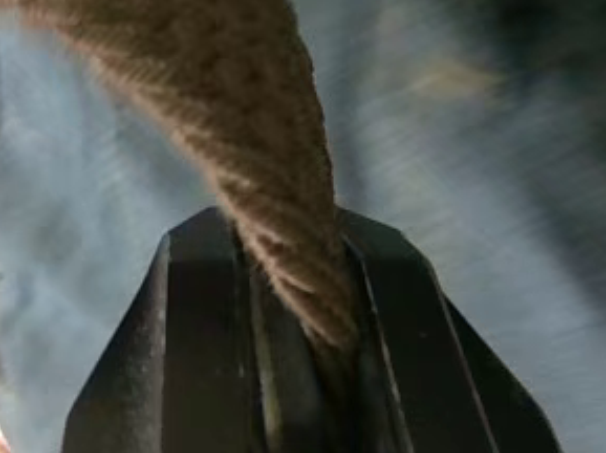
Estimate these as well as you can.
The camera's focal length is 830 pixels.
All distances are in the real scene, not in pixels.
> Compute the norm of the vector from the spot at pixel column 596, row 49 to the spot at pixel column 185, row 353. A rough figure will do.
My estimate is 3 inches.
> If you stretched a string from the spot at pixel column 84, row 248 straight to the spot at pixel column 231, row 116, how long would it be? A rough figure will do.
My estimate is 7 inches.
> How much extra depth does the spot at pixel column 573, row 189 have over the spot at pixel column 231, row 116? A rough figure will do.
Estimated 2 inches.
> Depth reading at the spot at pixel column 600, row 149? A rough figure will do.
Looks like 5 inches.
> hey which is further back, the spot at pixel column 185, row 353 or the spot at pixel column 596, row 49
The spot at pixel column 596, row 49 lies farther out.
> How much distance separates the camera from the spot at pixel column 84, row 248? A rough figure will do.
That's 9 inches.
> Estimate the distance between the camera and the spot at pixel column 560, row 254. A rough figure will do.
It's about 5 inches away.
